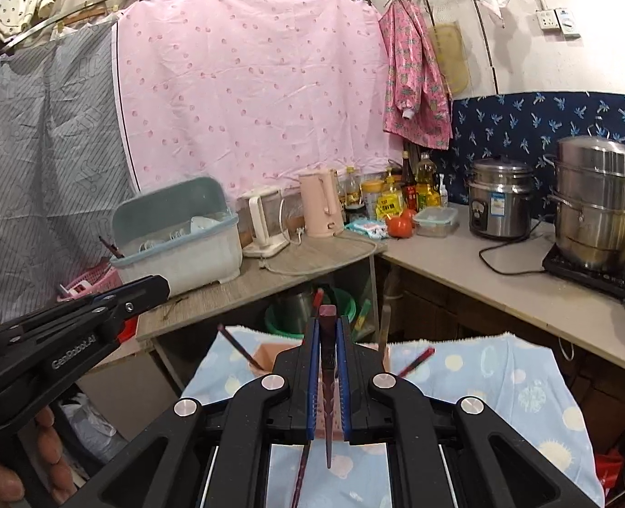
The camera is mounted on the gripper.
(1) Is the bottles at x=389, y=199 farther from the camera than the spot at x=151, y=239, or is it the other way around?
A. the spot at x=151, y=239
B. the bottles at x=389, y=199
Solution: B.
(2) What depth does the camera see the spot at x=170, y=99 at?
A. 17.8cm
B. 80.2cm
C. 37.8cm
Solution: B.
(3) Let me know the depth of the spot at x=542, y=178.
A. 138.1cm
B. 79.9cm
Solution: B.
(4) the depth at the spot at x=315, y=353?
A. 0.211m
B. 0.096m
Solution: B.
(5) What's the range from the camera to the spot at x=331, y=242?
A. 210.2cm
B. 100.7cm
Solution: B.
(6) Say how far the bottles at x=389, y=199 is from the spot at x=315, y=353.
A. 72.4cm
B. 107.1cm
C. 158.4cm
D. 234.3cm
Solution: B.
